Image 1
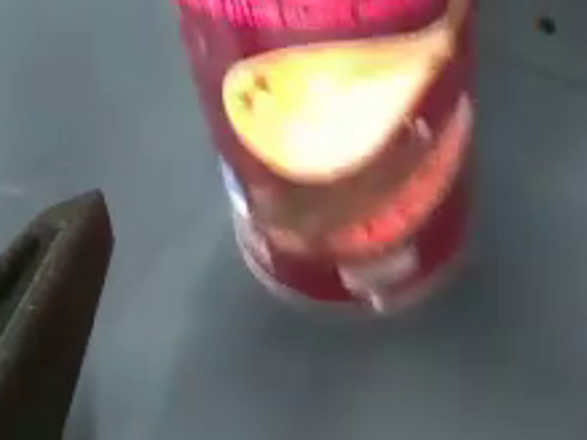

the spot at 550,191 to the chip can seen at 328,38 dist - 0.131 m
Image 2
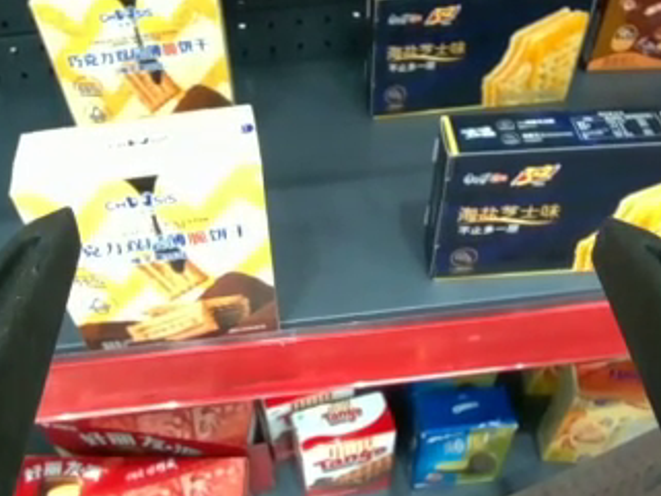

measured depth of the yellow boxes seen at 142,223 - 0.316 m
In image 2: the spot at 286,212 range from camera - 0.475 m
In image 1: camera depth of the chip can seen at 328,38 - 0.148 m
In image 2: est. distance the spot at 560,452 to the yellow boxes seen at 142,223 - 0.623 m
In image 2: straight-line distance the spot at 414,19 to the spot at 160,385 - 0.301 m
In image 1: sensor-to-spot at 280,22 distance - 0.146 m
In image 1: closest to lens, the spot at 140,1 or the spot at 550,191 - The spot at 550,191
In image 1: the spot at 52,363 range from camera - 0.104 m
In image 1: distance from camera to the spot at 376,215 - 0.193 m
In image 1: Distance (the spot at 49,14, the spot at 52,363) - 0.257 m
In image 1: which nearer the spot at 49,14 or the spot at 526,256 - The spot at 526,256
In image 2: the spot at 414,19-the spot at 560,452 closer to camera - The spot at 414,19
